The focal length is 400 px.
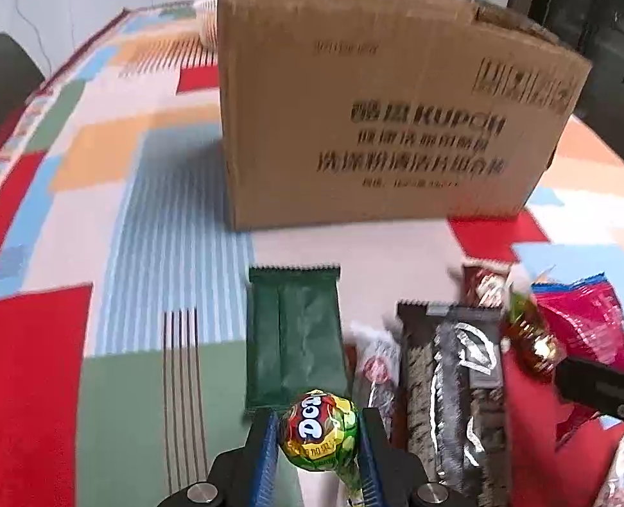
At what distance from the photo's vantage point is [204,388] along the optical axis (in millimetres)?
185

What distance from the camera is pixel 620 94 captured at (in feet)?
3.74

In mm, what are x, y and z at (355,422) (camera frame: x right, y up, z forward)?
(13, -49, 108)

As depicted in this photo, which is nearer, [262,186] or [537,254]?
[262,186]

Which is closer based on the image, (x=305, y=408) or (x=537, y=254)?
(x=305, y=408)

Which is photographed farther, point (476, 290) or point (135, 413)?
point (476, 290)

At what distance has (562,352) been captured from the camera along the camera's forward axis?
0.442ft

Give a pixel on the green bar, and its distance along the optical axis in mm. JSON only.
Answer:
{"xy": [296, 339], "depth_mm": 199}

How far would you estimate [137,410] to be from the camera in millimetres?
173

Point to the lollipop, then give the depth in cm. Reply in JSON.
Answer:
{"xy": [320, 430], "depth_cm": 10.3}

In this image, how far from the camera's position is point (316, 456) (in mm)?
101

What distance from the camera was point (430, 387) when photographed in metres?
0.17

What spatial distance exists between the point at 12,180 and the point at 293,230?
29.3 centimetres

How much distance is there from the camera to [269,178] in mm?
232

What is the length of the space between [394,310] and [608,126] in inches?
26.61

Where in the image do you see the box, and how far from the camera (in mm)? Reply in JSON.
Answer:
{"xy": [386, 102], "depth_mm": 206}

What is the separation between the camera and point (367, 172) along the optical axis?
24.3 centimetres

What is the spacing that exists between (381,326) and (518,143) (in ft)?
0.53

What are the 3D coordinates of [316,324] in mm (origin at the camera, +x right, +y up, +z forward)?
(2, -37, 205)

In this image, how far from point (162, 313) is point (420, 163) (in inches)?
7.18
